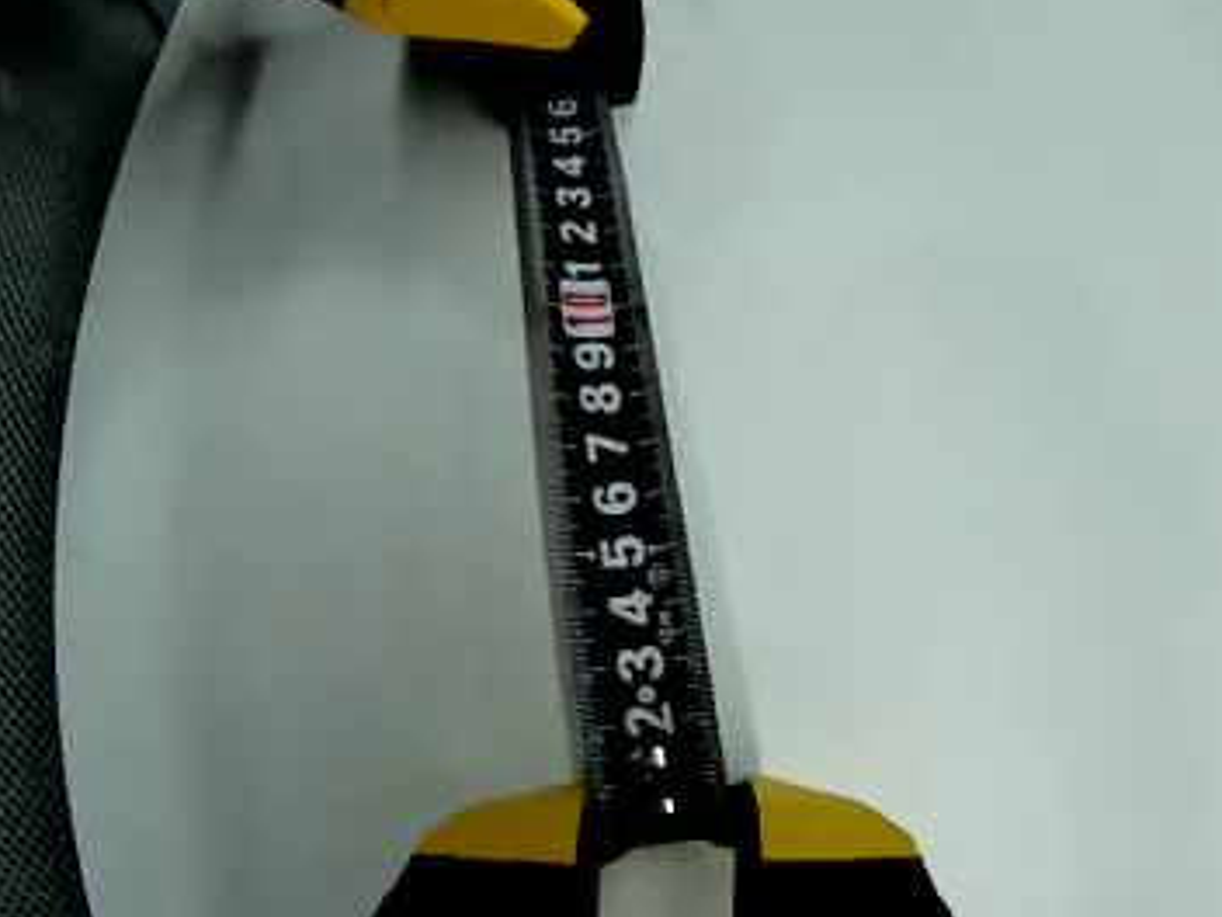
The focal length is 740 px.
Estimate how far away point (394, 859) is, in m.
0.122
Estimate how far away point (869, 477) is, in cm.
14.5
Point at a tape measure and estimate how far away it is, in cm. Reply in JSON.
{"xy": [626, 592], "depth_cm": 11.9}
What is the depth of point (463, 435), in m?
0.152
